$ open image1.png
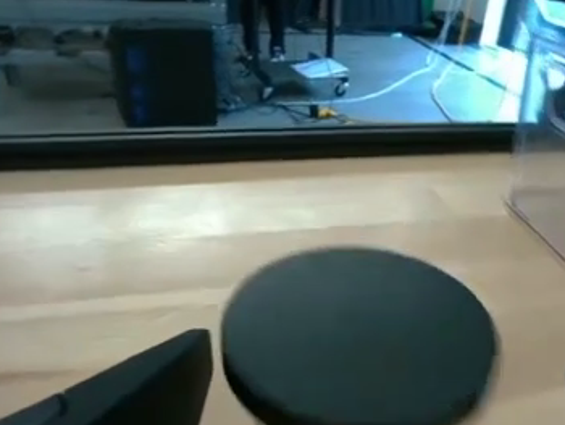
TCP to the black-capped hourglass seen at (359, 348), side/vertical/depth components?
0.7 cm left, 1.4 cm up, 2.3 cm back
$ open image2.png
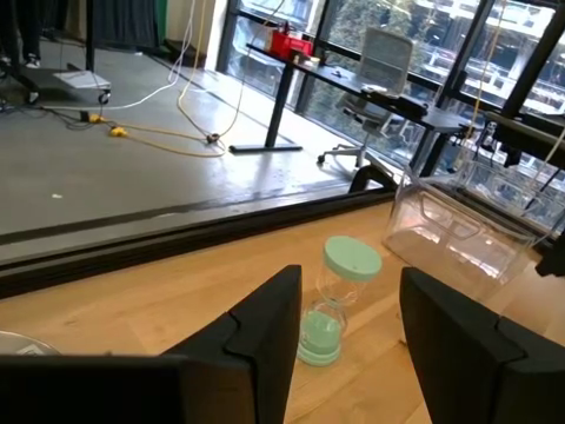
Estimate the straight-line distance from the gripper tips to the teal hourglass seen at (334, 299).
around 18.1 cm
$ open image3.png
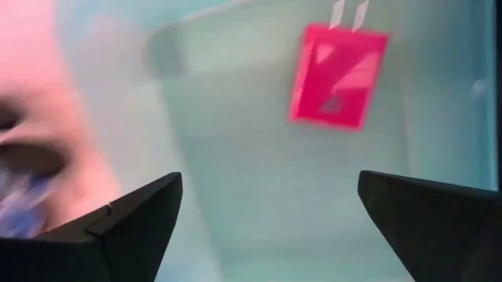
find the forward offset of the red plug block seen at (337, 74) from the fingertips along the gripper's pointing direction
around 5.2 cm
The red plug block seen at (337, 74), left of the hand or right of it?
right
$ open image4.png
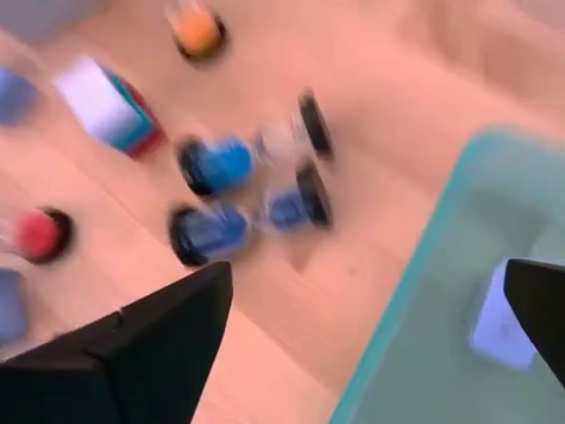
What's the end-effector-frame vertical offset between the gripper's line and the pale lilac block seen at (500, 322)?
5.8 cm down
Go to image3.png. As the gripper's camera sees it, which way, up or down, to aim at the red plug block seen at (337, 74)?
up
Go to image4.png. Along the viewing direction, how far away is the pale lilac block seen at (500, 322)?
around 18.4 cm
